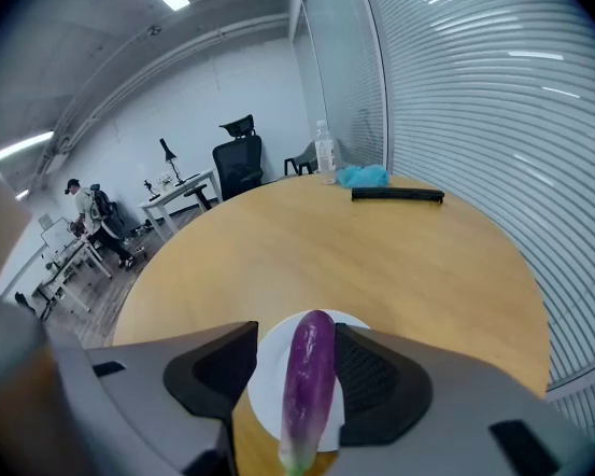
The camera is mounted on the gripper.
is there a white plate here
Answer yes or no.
yes
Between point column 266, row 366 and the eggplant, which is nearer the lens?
the eggplant
